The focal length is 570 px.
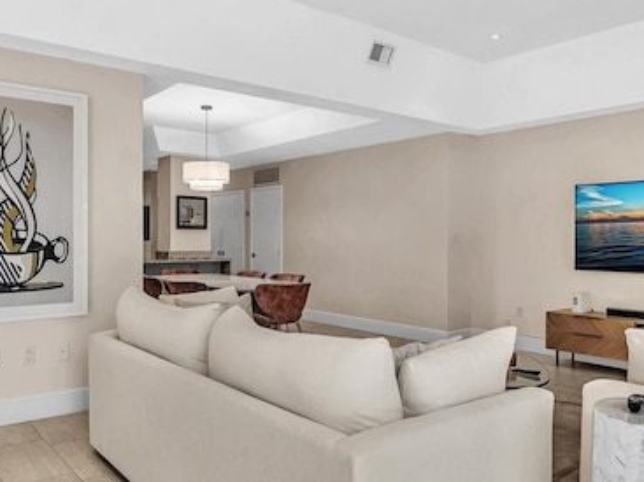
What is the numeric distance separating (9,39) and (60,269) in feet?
4.92

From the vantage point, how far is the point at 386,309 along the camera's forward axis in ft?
23.7

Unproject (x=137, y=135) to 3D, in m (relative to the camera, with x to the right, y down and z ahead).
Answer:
(-1.39, -0.79, 4.36)

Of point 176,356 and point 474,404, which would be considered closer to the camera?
point 474,404

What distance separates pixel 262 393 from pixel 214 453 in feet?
0.98

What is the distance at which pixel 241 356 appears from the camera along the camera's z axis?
2017 mm

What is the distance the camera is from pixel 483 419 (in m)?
1.77

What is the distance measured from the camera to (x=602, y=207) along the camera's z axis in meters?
5.51

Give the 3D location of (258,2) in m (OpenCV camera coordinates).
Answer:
(-0.48, -1.80, 4.38)

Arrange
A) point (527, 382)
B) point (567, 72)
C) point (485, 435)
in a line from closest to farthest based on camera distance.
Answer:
point (485, 435) → point (527, 382) → point (567, 72)

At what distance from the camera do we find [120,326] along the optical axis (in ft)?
9.98

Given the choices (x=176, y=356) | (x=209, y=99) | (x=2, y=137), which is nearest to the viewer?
(x=176, y=356)

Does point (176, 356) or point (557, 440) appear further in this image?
point (557, 440)

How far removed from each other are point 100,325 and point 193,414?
7.87 ft

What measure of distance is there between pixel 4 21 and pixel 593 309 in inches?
212

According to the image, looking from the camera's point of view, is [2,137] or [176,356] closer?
[176,356]

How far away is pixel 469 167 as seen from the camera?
660cm

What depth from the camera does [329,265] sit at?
813 centimetres

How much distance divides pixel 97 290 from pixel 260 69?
2.07 meters

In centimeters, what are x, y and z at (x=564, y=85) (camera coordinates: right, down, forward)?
(232, -149, 548)

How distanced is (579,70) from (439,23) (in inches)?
58.0

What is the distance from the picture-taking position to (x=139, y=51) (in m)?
3.90

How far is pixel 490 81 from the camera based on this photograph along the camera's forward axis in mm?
6152
